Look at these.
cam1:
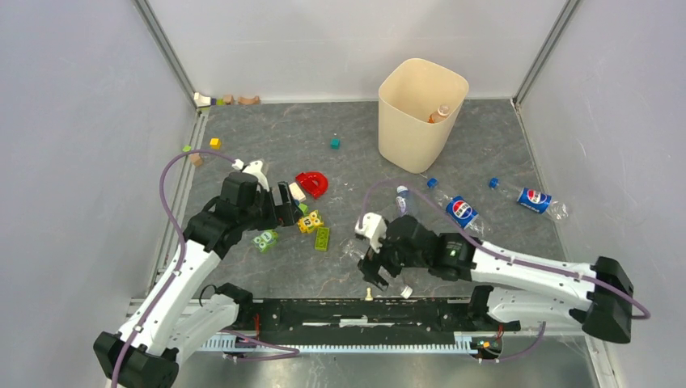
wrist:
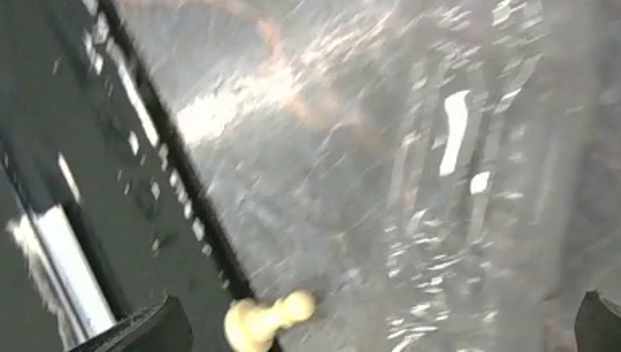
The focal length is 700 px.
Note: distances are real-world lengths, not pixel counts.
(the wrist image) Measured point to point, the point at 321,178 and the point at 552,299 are 4 inches apart.
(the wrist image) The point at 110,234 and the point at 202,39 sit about 3 inches from each other.
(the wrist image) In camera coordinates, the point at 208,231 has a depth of 11 inches.
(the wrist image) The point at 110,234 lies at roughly 11 inches from the camera.
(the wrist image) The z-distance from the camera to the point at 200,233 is 11 inches.
